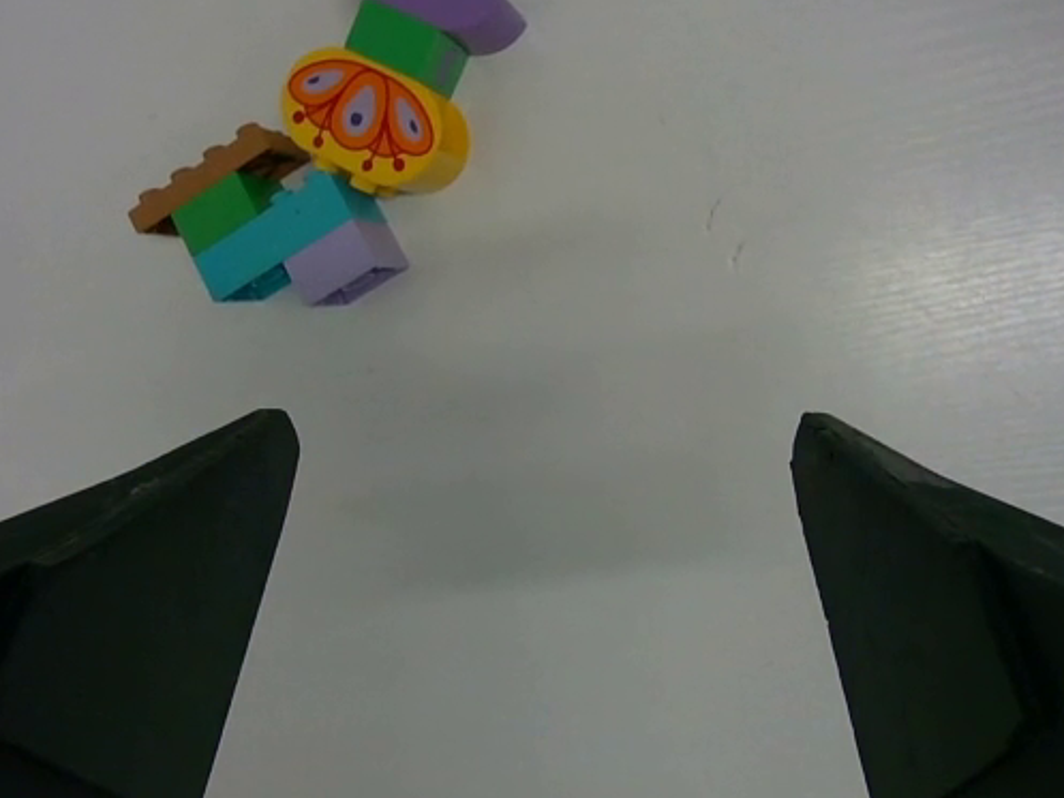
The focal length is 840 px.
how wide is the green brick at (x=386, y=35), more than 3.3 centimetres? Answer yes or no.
no
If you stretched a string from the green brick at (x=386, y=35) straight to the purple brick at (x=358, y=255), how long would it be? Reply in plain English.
Approximately 7.7 centimetres.
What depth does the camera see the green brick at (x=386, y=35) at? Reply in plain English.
The green brick at (x=386, y=35) sits about 29.0 centimetres away.
